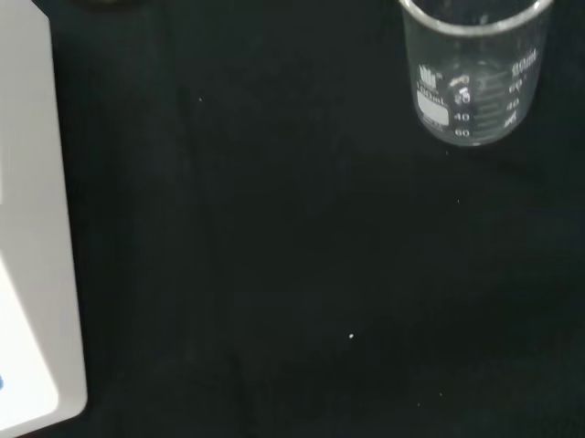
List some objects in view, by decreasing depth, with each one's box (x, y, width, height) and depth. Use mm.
1. white plastic device: [0, 0, 87, 438], 219 mm
2. clear glass beaker: [399, 0, 155, 146], 192 mm

